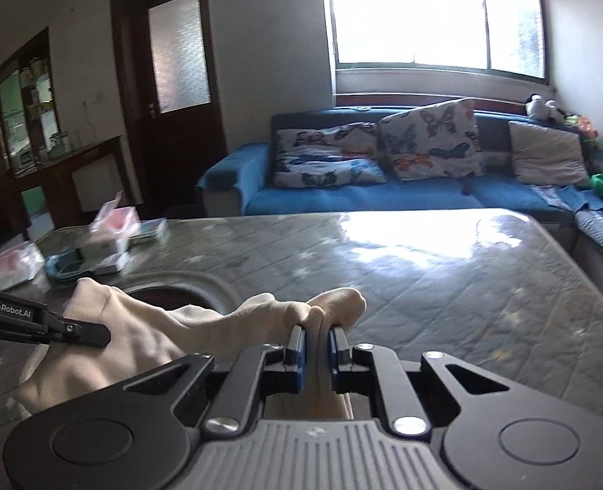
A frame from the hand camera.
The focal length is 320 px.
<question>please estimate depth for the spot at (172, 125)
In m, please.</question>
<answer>2.36 metres.</answer>
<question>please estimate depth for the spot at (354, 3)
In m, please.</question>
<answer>2.13 metres.</answer>
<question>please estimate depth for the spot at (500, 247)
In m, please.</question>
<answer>0.42 metres.</answer>
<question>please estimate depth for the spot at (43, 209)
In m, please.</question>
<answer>2.97 metres.</answer>
